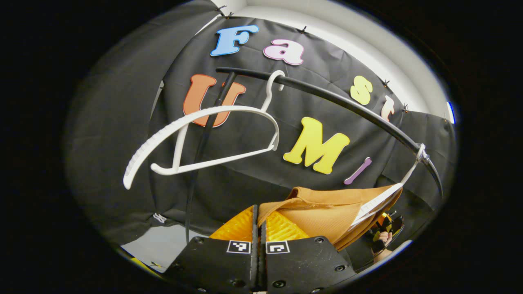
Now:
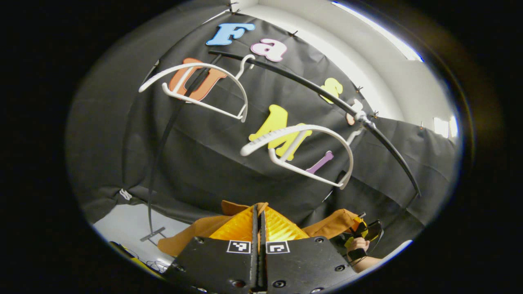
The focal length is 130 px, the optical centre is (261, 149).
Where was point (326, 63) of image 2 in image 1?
[348, 60]
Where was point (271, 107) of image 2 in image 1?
[303, 120]
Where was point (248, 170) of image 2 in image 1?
[285, 190]
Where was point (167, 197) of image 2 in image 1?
[202, 217]
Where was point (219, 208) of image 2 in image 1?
hidden
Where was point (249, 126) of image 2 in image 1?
[282, 145]
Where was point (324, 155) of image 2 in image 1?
[363, 162]
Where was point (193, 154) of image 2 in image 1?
[225, 179]
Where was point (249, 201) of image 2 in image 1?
hidden
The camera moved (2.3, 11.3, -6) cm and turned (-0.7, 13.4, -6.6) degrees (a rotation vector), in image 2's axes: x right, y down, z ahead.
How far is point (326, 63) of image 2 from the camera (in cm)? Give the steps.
Same point in image 1: (348, 60)
Lens distortion: too large to triangulate
Depth by eye ≈ 64.5 cm
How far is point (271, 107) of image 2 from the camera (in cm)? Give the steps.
Same point in image 1: (303, 120)
Lens distortion: too large to triangulate
Depth by eye ≈ 67.9 cm
